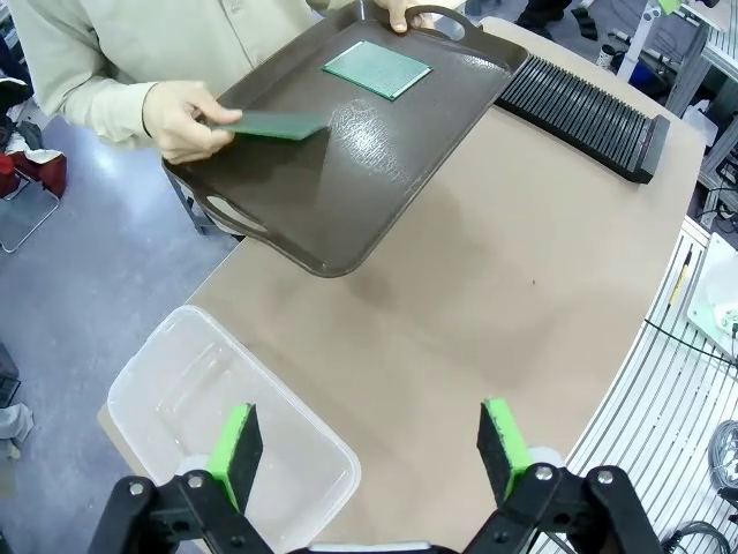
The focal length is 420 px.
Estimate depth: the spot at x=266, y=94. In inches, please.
About 19.7 inches.

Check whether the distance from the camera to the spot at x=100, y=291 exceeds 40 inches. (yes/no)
Yes.

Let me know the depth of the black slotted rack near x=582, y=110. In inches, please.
About 27.0 inches.

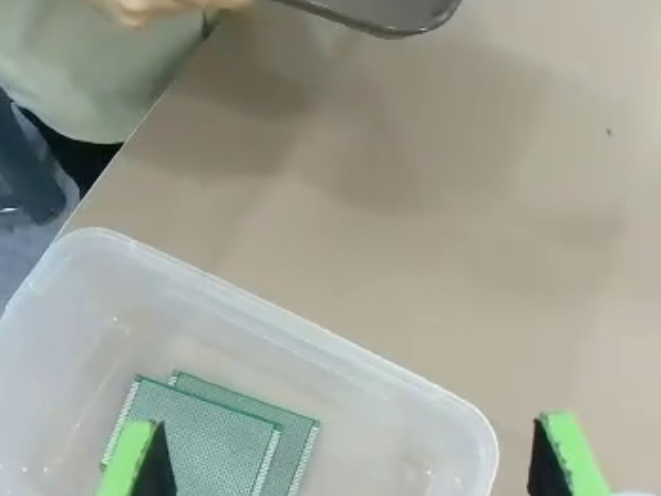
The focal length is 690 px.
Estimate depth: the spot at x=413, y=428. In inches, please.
About 18.4 inches.

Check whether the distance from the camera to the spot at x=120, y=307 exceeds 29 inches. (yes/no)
No.

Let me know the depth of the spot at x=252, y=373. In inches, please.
About 20.2 inches.

